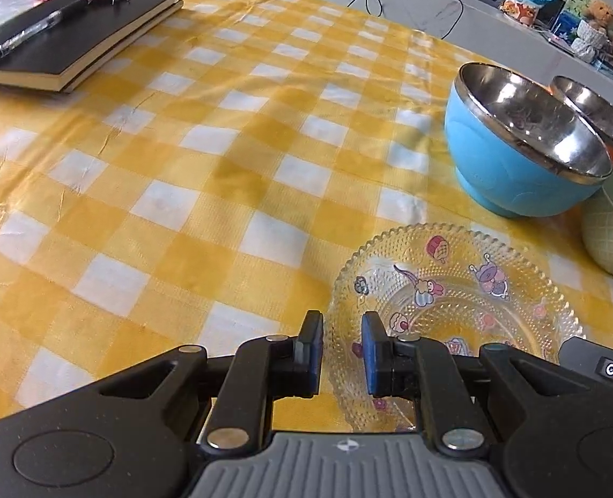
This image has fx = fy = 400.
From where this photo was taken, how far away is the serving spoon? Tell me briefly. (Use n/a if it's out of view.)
n/a
depth of the point at (170, 285)
Tell me briefly.
Approximately 0.168 meters.
Is the point at (404, 234) further away from the camera than the point at (595, 32)? True or false?
false
At which pixel can you see the black notebook, and how far away, in m? (Use n/a if it's out of view.)
(65, 34), 0.249 meters
